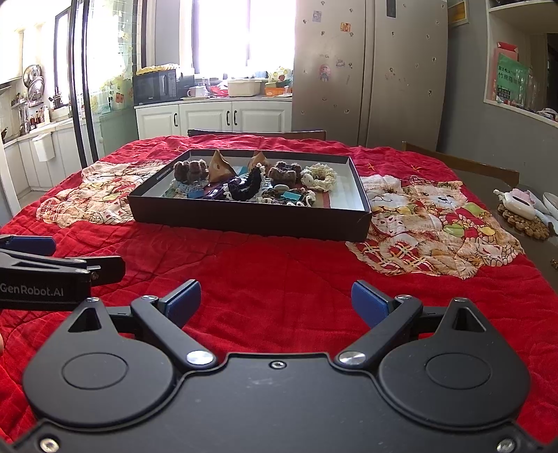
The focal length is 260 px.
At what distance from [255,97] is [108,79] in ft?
4.315

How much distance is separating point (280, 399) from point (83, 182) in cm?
61.6

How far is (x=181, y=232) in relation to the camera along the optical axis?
1.030 ft

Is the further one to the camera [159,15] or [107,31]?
[159,15]

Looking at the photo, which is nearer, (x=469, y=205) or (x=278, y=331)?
(x=278, y=331)

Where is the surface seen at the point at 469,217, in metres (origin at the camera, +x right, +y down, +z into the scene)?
(0.327, -0.003, 0.353)

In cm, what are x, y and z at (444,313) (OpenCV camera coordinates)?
(6.1, 3.4, 7.5)

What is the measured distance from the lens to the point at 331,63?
122.5 centimetres

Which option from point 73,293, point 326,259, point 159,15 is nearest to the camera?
point 73,293

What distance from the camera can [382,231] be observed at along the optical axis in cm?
32.5

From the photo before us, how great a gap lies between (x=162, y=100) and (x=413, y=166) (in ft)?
6.478

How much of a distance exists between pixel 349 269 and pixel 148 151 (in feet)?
2.026

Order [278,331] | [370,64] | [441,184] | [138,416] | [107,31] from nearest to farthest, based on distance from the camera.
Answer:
[138,416], [278,331], [441,184], [370,64], [107,31]

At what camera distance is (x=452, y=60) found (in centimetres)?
109.8

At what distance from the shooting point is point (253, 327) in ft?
0.655

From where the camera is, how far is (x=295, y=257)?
279mm

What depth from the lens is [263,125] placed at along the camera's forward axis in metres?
1.815

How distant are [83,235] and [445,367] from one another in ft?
1.342

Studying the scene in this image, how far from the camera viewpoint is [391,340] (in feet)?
0.206

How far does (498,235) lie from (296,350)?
1.188 feet

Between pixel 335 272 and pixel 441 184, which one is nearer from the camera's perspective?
pixel 335 272

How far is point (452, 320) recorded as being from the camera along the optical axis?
0.212 ft

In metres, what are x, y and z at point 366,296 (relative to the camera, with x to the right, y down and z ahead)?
(0.042, 0.036, 0.113)
